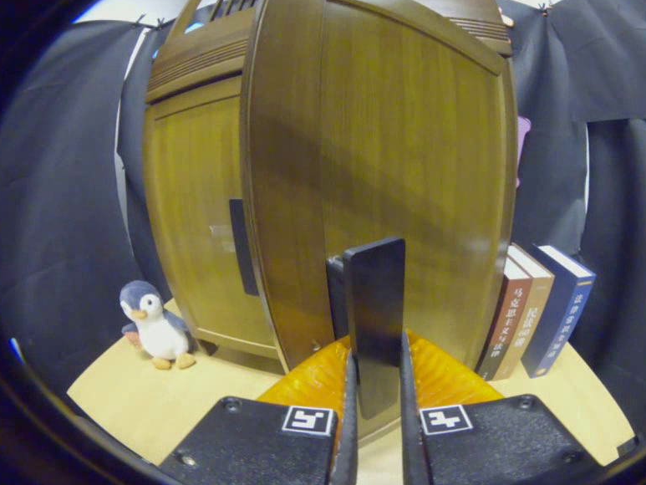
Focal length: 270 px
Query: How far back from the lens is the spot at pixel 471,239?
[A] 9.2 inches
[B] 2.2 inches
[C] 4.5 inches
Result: A
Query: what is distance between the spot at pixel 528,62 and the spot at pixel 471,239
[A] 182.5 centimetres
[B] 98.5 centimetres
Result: B
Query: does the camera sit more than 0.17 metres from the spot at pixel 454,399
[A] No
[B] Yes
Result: A
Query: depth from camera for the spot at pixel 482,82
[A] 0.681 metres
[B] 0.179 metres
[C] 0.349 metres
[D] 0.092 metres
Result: B
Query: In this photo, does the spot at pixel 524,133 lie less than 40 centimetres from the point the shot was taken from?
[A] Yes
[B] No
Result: B
